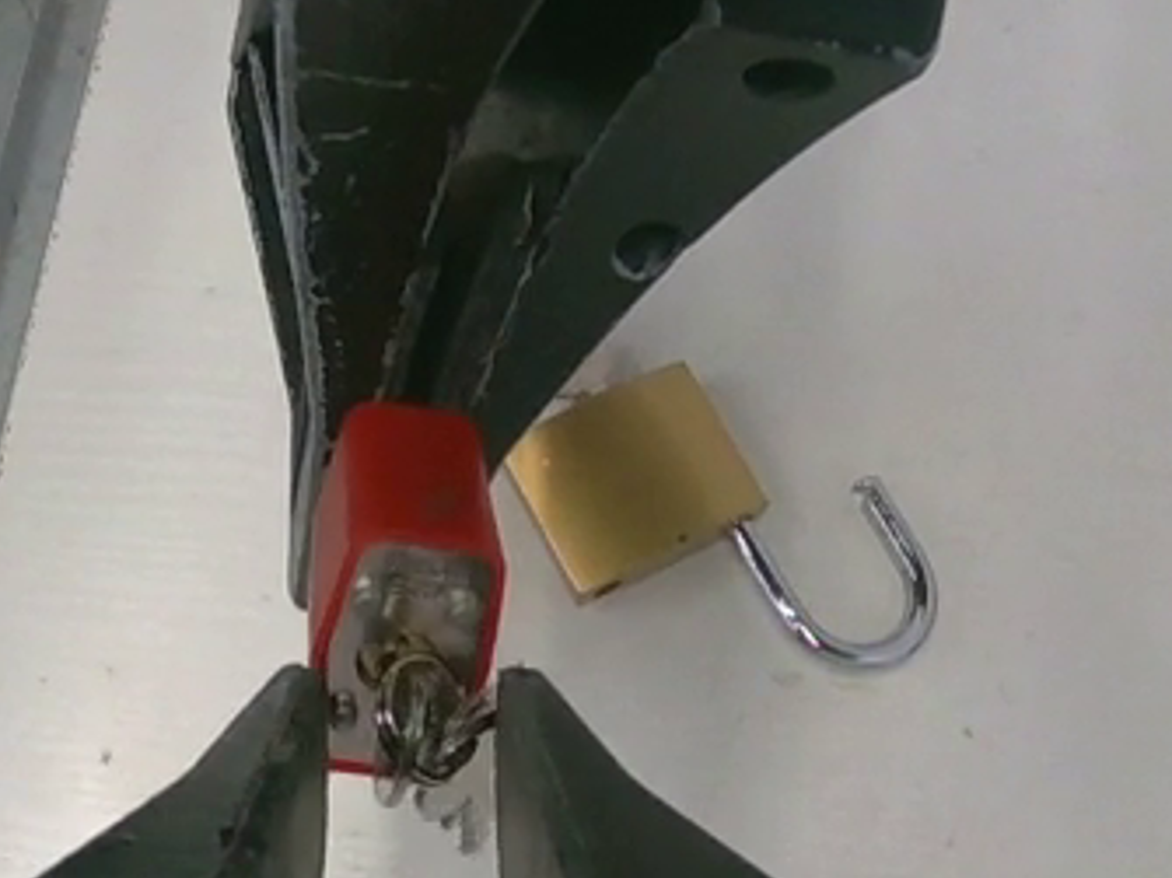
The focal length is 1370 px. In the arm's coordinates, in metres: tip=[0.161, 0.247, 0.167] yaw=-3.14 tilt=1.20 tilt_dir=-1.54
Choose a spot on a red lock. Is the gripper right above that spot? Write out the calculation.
Red lock: pixel (407, 561)
Where the gripper would land: (411, 699)
Gap right in the picture ≈ 0.000 m
Gap up in the picture ≈ 0.012 m
Picture right, in the arm's axes = (cos(yaw), sin(yaw)) = (cos(-3.14), sin(-3.14)) = (-1.000, -0.002)
Picture up, in the arm's axes = (-sin(yaw), cos(yaw)) = (0.002, -1.000)
Move = gap right * picture right + gap up * picture up = 0.000 * (-1.000, -0.002) + 0.012 * (0.002, -1.000) = (0.000, -0.012) m
Target = tip + move = (0.161, 0.247) + (0.000, -0.012) = (0.161, 0.235) m
Distance to move = sqrt(0.000^2 + (-0.012)^2) = 0.012 m
Lined up (within 0.02 m)? 0.012 < 0.02, so yes
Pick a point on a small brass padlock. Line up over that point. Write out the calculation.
Small brass padlock: pixel (634, 477)
Where the gripper would land: (411, 699)
Gap right in the picture ≈ 0.039 m
Gap up in the picture ≈ 0.077 m
Picture right, in the arm's axes = (cos(yaw), sin(yaw)) = (cos(-3.14), sin(-3.14)) = (-1.000, -0.002)
Picture up, in the arm's axes = (-sin(yaw), cos(yaw)) = (0.002, -1.000)
Move = gap right * picture right + gap up * picture up = 0.039 * (-1.000, -0.002) + 0.077 * (0.002, -1.000) = (-0.039, -0.077) m
Target = tip + move = (0.161, 0.247) + (-0.039, -0.077) = (0.122, 0.170) m
Distance to move = sqrt((-0.039)^2 + (-0.077)^2) = 0.086 m
Already lined up (within 0.02 m)? 0.086 >= 0.02, so no
